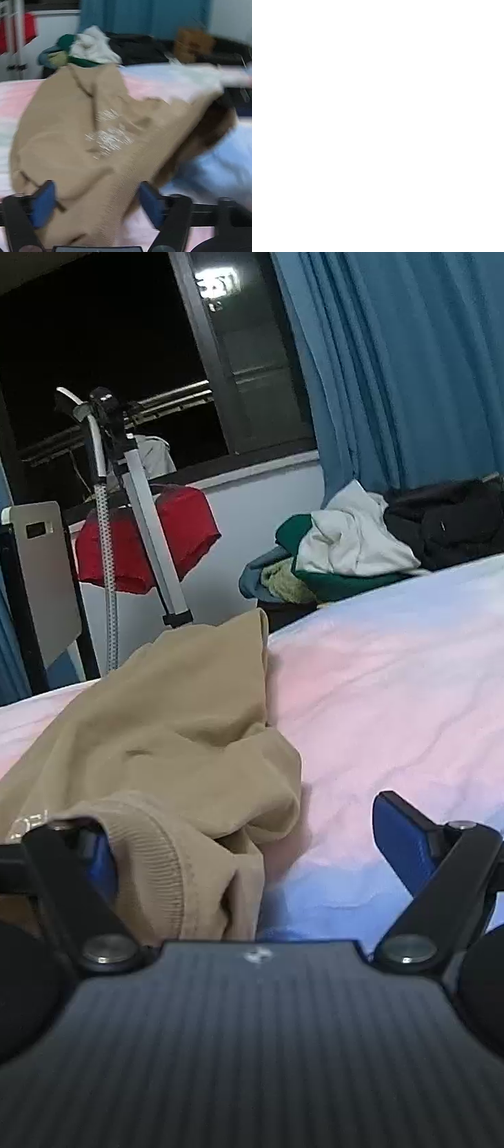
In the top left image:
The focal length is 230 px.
Q1. depth check: point (119, 59) vs point (117, 28), which is farther
A1. Looks like point (117, 28).

Q2. depth from camera for point (190, 49)
A2. Its depth is about 5.9ft.

Q3. How distant is point (73, 38) from point (171, 93)?
A3. Roughly 3.4ft in a straight line.

